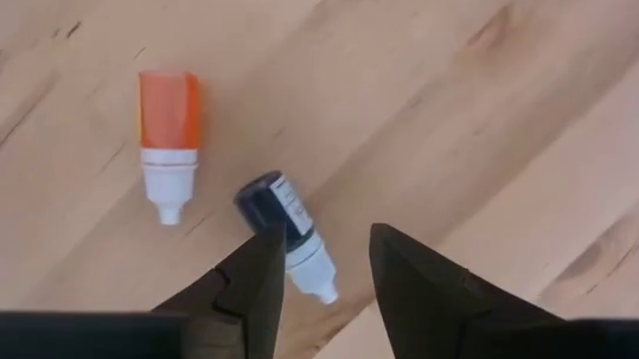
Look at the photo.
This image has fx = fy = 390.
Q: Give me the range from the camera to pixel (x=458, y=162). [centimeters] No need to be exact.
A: 14 cm
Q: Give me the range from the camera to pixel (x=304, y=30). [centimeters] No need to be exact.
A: 13 cm
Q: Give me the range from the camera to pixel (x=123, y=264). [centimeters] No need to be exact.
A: 13 cm
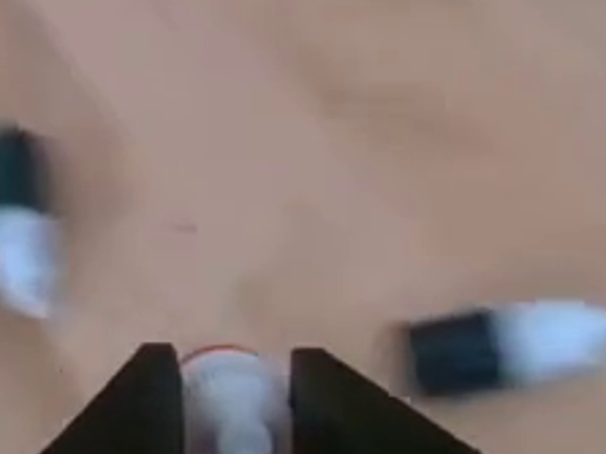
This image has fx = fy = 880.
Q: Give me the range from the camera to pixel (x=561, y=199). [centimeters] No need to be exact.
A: 22 cm
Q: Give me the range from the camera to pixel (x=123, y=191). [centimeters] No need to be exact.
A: 23 cm
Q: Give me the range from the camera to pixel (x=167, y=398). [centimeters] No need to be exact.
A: 9 cm
